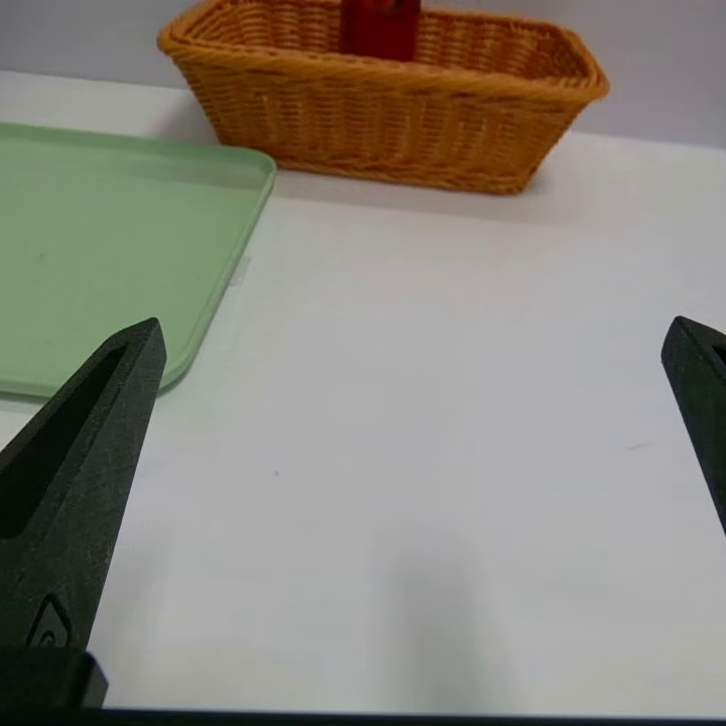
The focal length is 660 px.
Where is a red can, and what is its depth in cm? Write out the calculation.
Pixel: (392, 43)
Endpoints: (340, 28), (417, 31)
Size in the image = √((417 − 340)² + (31 − 28)²) = 77 px
Physical size ≈ 5.4 cm
Depth = focal length × physical size ÷ size in the image = 660 × 5.4 ÷ 77 = 46.3 cm
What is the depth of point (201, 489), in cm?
24.3
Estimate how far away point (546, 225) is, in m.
0.437
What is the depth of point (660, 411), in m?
0.299
